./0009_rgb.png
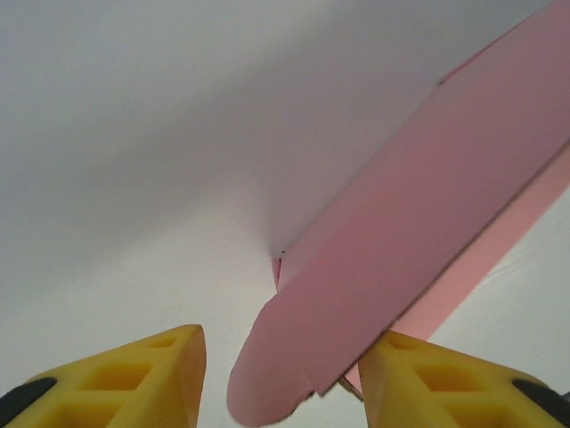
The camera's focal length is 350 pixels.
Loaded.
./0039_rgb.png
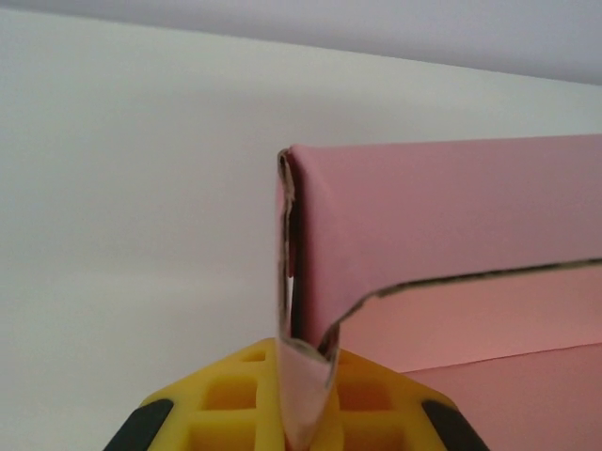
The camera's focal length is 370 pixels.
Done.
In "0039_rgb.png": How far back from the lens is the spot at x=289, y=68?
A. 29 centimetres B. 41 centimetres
B
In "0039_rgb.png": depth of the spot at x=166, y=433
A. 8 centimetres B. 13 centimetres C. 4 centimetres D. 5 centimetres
D
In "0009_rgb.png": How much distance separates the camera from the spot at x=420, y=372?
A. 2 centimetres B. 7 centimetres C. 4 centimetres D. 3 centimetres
B
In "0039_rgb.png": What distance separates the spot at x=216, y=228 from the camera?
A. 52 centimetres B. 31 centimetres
B
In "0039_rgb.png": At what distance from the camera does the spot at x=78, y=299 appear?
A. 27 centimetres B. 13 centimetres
A
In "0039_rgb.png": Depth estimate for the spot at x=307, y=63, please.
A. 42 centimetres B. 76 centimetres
A
